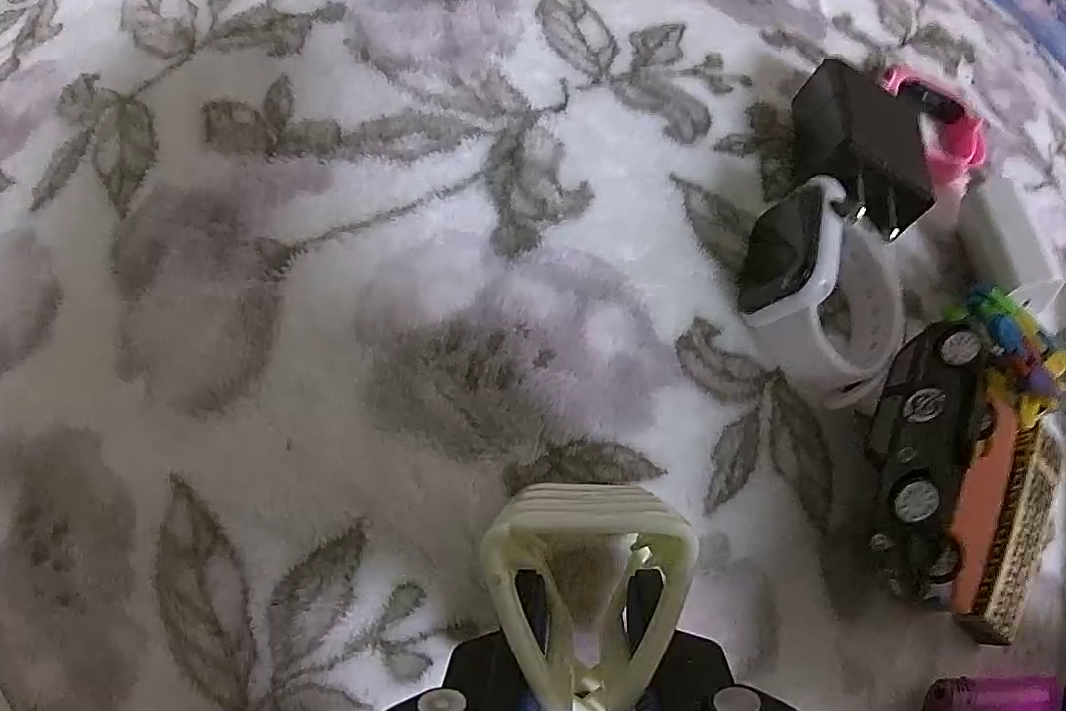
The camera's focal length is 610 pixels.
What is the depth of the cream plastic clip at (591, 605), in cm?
9.4
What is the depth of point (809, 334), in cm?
14.0
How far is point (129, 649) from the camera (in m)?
0.10
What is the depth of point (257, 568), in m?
0.12
